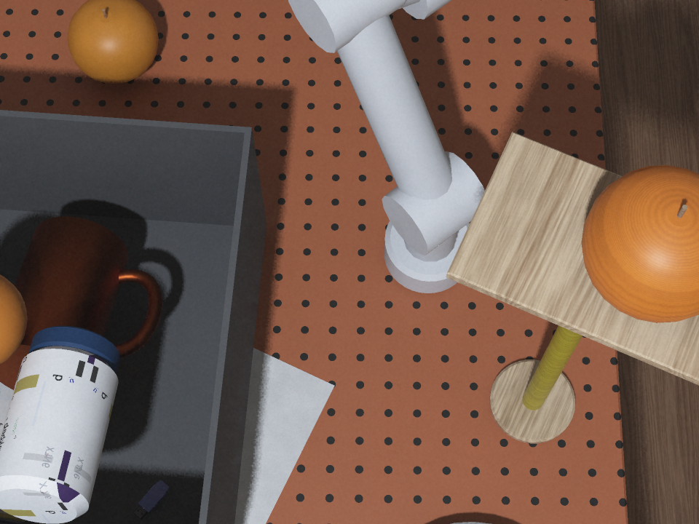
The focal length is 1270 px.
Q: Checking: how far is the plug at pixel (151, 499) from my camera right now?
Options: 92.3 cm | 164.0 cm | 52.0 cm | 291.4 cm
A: 92.3 cm
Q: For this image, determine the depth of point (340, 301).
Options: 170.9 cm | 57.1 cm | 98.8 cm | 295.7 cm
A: 98.8 cm
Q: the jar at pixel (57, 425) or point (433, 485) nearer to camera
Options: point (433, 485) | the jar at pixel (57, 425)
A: the jar at pixel (57, 425)
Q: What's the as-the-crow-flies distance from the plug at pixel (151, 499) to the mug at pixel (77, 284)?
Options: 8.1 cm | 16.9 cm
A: 16.9 cm
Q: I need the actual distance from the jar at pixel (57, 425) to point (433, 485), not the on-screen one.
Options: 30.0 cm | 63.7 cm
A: 30.0 cm
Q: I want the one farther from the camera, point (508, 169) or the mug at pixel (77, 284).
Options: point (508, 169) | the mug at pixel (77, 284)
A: the mug at pixel (77, 284)
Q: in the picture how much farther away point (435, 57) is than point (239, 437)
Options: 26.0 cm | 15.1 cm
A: 15.1 cm
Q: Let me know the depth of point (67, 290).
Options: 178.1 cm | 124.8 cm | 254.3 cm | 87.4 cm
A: 87.4 cm
